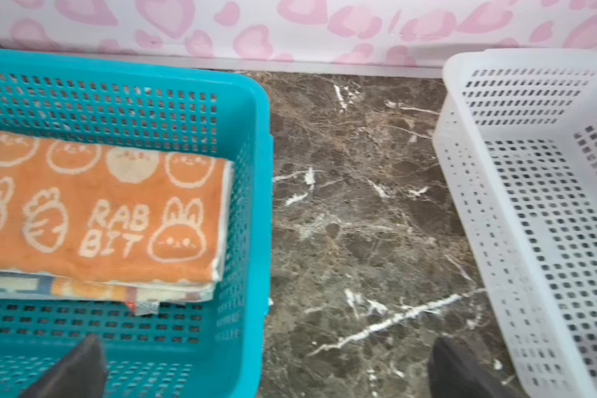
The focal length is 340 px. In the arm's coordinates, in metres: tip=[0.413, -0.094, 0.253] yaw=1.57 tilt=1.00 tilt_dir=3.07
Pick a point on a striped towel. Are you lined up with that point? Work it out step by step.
Striped towel: pixel (29, 283)
Spot straight below the gripper: (237, 370)
Offset right in the picture ≈ -0.174 m
Offset up in the picture ≈ 0.063 m
Picture right, in the arm's axes = (cos(yaw), sin(yaw)) = (cos(1.57), sin(1.57)) = (0.001, 1.000)
Picture up, in the arm's axes = (-sin(yaw), cos(yaw)) = (-1.000, 0.001)
Move = offset right * picture right + offset up * picture up = -0.174 * (0.001, 1.000) + 0.063 * (-1.000, 0.001) = (-0.063, -0.174) m
New position = tip + move = (0.413, -0.094) + (-0.063, -0.174) = (0.350, -0.268) m
Distance to move = sqrt((-0.063)^2 + (-0.174)^2) = 0.185 m
Lined up (within 0.02 m)? 0.185 >= 0.02, so no
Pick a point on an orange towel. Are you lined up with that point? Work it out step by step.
Orange towel: pixel (76, 208)
Spot straight below the gripper: (237, 370)
Offset right in the picture ≈ -0.148 m
Offset up in the picture ≈ 0.123 m
Picture right, in the arm's axes = (cos(yaw), sin(yaw)) = (cos(1.57), sin(1.57)) = (0.001, 1.000)
Picture up, in the arm's axes = (-sin(yaw), cos(yaw)) = (-1.000, 0.001)
Move = offset right * picture right + offset up * picture up = -0.148 * (0.001, 1.000) + 0.123 * (-1.000, 0.001) = (-0.123, -0.148) m
New position = tip + move = (0.413, -0.094) + (-0.123, -0.148) = (0.290, -0.242) m
Distance to move = sqrt((-0.123)^2 + (-0.148)^2) = 0.192 m
Lined up (within 0.02 m)? 0.192 >= 0.02, so no
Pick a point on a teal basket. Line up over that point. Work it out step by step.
Teal basket: pixel (107, 65)
Spot straight below the gripper: (237, 370)
Offset right in the picture ≈ -0.129 m
Offset up in the picture ≈ 0.234 m
Picture right, in the arm's axes = (cos(yaw), sin(yaw)) = (cos(1.57), sin(1.57)) = (0.001, 1.000)
Picture up, in the arm's axes = (-sin(yaw), cos(yaw)) = (-1.000, 0.001)
Move = offset right * picture right + offset up * picture up = -0.129 * (0.001, 1.000) + 0.234 * (-1.000, 0.001) = (-0.234, -0.129) m
New position = tip + move = (0.413, -0.094) + (-0.234, -0.129) = (0.179, -0.223) m
Distance to move = sqrt((-0.234)^2 + (-0.129)^2) = 0.267 m
Lined up to begin with (within 0.02 m)? 0.267 >= 0.02, so no
